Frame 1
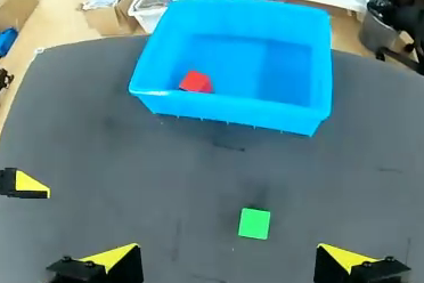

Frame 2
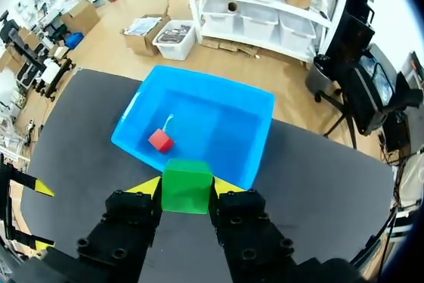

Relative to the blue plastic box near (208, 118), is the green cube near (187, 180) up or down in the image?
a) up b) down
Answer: b) down
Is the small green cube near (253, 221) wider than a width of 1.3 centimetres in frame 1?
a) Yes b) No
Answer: a) Yes
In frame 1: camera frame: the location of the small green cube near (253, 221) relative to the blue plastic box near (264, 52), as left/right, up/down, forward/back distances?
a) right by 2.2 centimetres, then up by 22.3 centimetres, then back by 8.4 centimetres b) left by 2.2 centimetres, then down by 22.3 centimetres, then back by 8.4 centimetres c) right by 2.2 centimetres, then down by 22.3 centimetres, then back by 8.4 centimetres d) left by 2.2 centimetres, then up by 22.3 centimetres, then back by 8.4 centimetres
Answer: b) left by 2.2 centimetres, then down by 22.3 centimetres, then back by 8.4 centimetres
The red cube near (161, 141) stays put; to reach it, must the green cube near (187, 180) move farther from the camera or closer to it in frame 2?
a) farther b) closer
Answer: a) farther
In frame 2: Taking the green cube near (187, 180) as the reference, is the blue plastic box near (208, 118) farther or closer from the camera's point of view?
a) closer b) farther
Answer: b) farther
